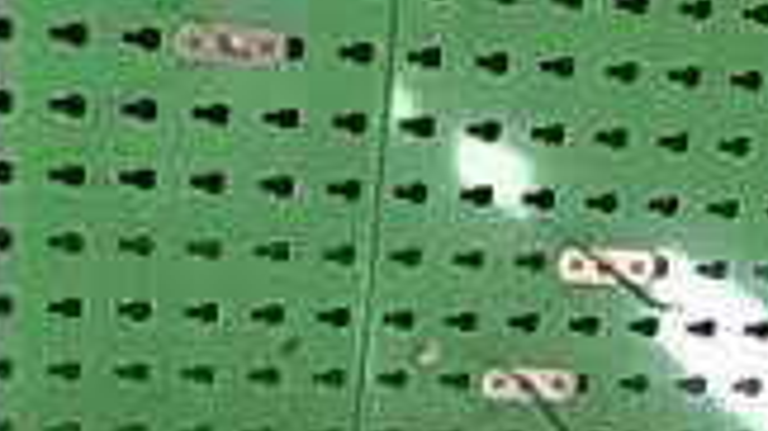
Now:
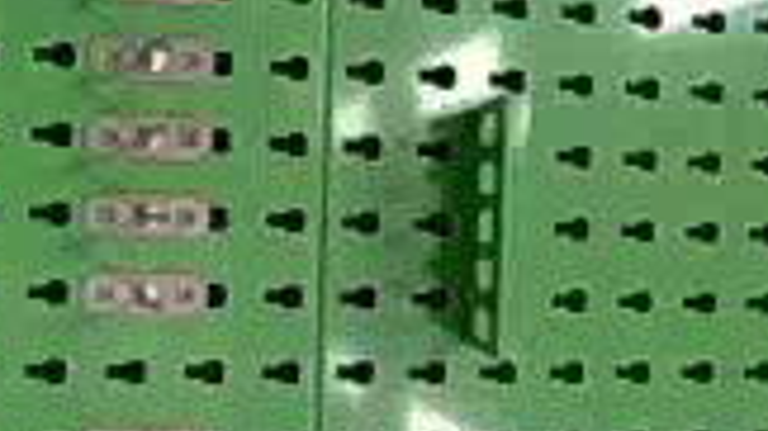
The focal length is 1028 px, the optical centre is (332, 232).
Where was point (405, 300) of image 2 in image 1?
out of view
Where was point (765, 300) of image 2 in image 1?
out of view
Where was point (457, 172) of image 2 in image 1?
out of view
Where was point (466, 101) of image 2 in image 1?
out of view
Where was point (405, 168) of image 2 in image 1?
out of view
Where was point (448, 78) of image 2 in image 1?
out of view
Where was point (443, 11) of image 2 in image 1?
out of view
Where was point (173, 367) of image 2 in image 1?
out of view
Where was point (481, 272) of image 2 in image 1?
out of view
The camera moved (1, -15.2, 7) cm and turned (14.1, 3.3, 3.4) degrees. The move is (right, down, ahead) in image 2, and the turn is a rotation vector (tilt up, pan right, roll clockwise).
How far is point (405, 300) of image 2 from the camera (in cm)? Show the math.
In image 1: out of view, so can't triangulate
Depth: about 76.1 cm
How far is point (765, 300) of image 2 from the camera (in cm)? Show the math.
In image 1: out of view, so can't triangulate
Depth: about 82.1 cm
